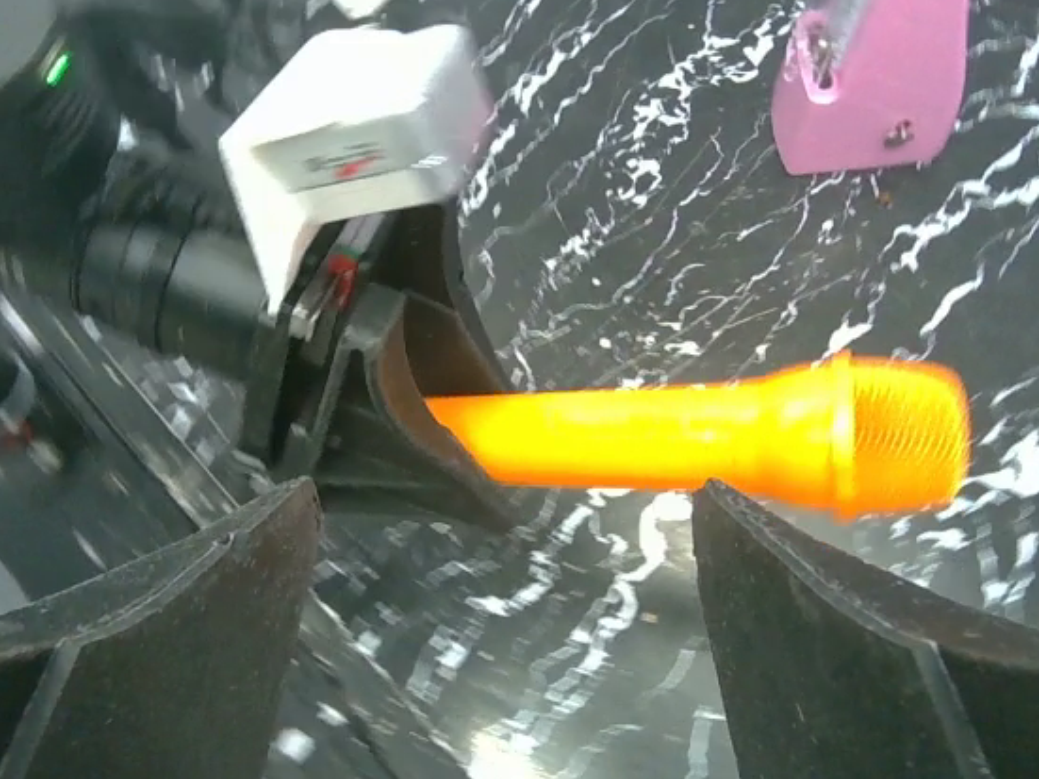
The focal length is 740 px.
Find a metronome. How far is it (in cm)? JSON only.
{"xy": [887, 51], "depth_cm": 43.4}
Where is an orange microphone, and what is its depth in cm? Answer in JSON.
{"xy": [698, 438], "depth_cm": 22.1}
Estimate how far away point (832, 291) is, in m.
0.488
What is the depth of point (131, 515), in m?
0.544
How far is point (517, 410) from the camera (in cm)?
25.4
